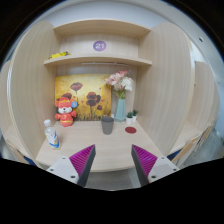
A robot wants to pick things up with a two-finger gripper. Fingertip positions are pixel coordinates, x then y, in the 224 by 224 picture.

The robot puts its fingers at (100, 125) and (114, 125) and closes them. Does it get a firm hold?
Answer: Yes

